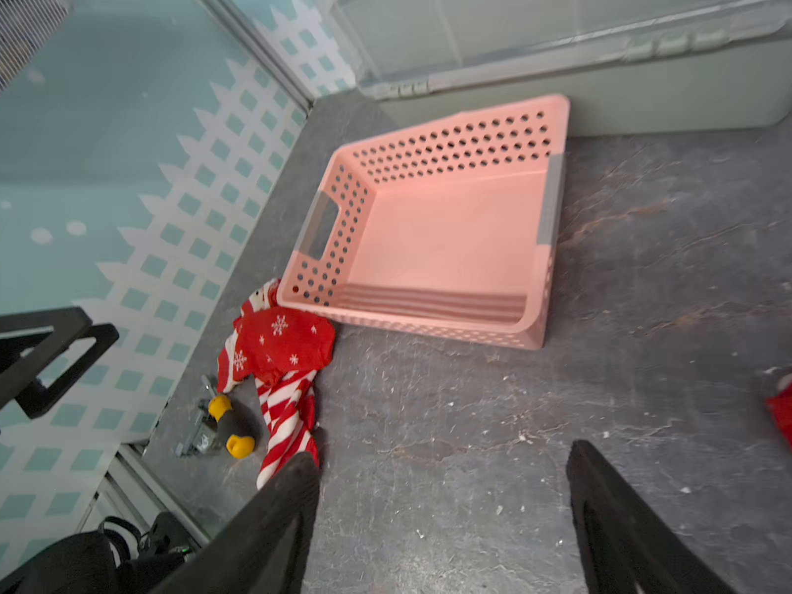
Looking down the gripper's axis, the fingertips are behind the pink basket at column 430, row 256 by 12.3 inches.
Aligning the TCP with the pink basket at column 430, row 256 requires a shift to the left.
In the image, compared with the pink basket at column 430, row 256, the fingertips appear lower.
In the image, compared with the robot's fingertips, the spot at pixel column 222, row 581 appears lower.
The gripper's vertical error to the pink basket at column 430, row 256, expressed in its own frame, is 2.3 inches down.
